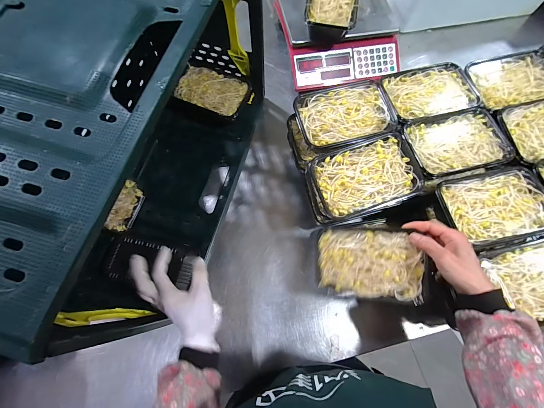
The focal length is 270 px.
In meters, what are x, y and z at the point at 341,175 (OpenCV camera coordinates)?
(0.123, -0.050, 0.479)

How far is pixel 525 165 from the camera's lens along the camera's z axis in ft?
1.585

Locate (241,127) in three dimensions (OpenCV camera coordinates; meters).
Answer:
(-0.079, -0.202, 0.717)

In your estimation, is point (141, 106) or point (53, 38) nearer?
point (141, 106)

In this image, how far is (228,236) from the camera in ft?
2.067

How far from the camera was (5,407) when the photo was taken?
21.44 inches

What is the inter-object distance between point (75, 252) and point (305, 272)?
0.458 m

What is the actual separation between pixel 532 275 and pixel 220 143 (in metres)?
0.661

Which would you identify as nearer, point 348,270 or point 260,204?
point 348,270

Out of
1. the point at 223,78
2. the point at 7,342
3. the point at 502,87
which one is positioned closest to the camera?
the point at 7,342

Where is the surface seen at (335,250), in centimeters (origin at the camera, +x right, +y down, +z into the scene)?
(11.4, 8.3, 48.9)

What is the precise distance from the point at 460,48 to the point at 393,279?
2.782 feet

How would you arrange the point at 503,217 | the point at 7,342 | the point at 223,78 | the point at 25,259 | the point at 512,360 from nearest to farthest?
the point at 7,342, the point at 25,259, the point at 512,360, the point at 503,217, the point at 223,78

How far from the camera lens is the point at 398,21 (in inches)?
30.99

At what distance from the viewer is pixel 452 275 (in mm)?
381

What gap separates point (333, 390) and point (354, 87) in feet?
1.668

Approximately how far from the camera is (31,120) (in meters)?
0.283

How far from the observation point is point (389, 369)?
1.313 meters

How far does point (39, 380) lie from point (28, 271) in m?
0.475

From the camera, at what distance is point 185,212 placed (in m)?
0.647

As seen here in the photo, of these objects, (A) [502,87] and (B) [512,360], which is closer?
(B) [512,360]

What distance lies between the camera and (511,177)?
0.478 m

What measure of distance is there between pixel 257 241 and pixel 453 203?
0.393 metres
